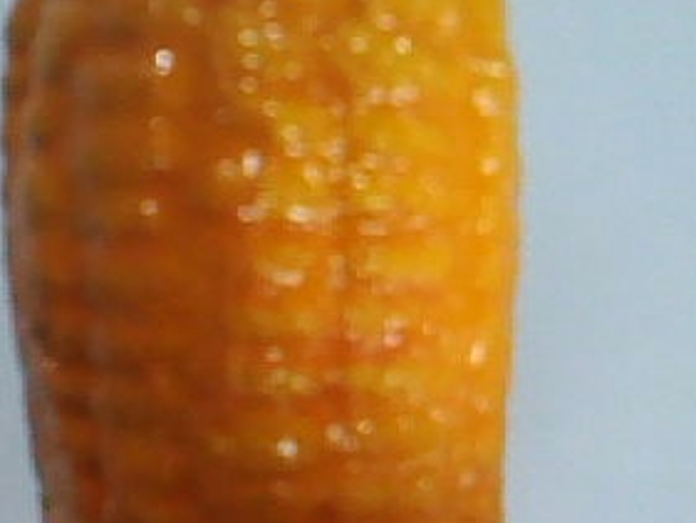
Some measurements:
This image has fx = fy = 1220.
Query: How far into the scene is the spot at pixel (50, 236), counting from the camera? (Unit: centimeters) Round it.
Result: 9 cm
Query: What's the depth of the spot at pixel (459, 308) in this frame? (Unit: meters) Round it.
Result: 0.09 m
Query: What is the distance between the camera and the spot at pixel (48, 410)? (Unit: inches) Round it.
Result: 4 in
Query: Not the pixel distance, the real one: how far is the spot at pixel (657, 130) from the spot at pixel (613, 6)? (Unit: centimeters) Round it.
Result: 2 cm
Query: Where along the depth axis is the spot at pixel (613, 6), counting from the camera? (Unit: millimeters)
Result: 227 mm
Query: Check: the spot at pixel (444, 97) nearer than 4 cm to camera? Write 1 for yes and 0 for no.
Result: 0
